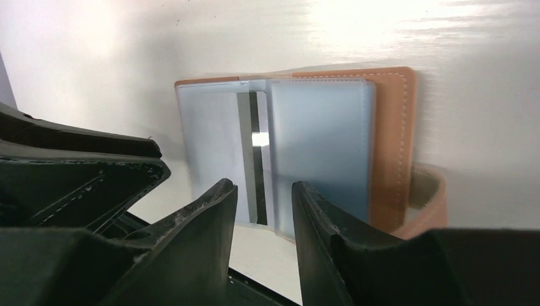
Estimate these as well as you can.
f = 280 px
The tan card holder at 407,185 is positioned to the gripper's right.
